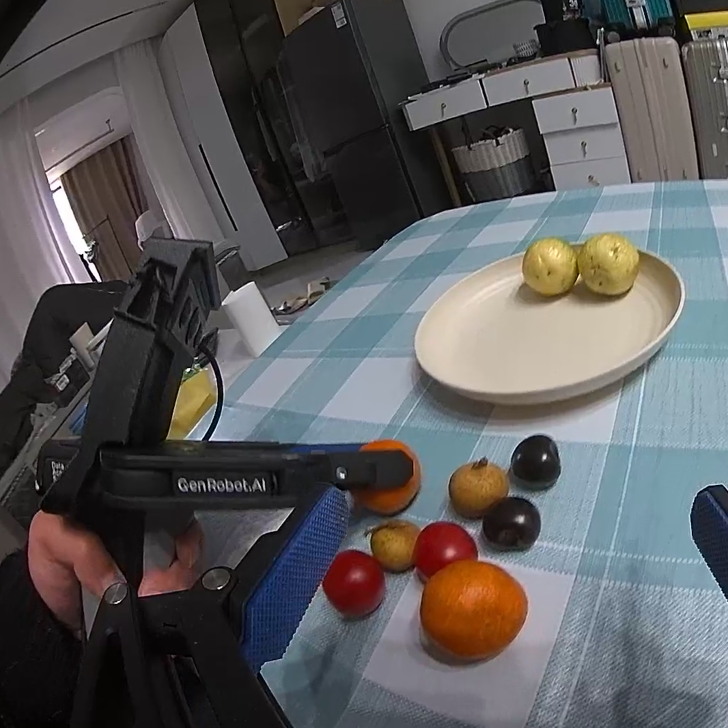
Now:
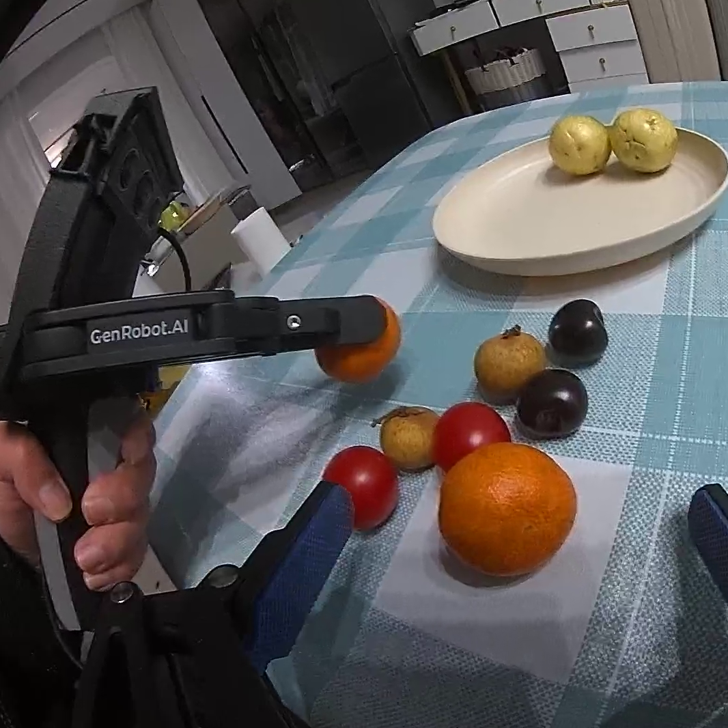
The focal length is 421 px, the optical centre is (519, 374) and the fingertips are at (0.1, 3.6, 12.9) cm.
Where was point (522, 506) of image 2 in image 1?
[483, 610]
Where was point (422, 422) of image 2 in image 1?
[405, 534]
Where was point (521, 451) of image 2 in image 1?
[484, 568]
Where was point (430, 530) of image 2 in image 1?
[411, 620]
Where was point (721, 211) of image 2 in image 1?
[673, 337]
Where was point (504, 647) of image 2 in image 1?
[470, 712]
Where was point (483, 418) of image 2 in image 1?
[455, 536]
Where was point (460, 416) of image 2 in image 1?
[437, 534]
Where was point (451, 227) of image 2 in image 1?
[430, 349]
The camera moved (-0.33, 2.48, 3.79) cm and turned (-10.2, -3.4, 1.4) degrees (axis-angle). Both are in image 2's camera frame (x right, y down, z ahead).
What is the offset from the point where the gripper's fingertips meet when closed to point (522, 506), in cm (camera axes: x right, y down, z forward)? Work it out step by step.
Same point in image 1: (483, 610)
Lens distortion: too large to triangulate
Estimated depth ≈ 11.2 cm
Right of the camera = (x − centre x) × depth ÷ focal length = (522 − 519) × 11.2 ÷ 421 = 0.1 cm
Down from the camera = (y − centre y) × depth ÷ focal length = (506 − 374) × 11.2 ÷ 421 = 3.5 cm
From the fingertips = (right, down, depth) − fingertips = (0.1, 3.5, 11.2) − (0.1, 3.6, 12.9) = (0.0, -0.1, -1.7) cm
Between the fingers? yes
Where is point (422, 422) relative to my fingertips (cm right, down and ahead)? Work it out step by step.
Same point in image 1: (405, 534)
Lens distortion: too large to triangulate
Estimated depth ≈ 16.2 cm
Right of the camera = (x − centre x) × depth ÷ focal length = (422 − 519) × 16.2 ÷ 421 = -3.7 cm
Down from the camera = (y − centre y) × depth ÷ focal length = (422 − 374) × 16.2 ÷ 421 = 1.8 cm
From the fingertips = (right, down, depth) − fingertips = (-3.7, 1.8, 16.2) − (0.1, 3.6, 12.9) = (-3.8, -1.8, 3.3) cm
Between the fingers? no
